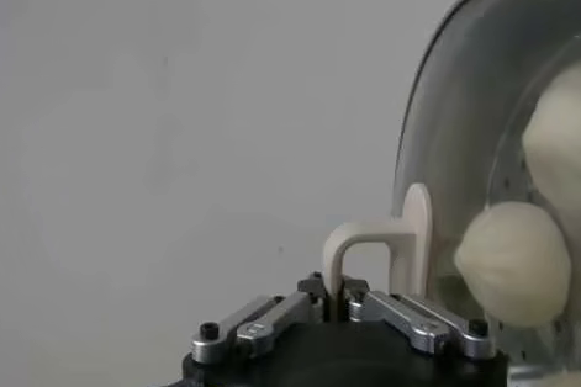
1. Quick check: width of the baozi at <512, 256> (inches)?
2.4 inches wide.
2. Tell me the distance from the camera to the baozi at <512, 256>. Give it in inches.
That's 9.1 inches.
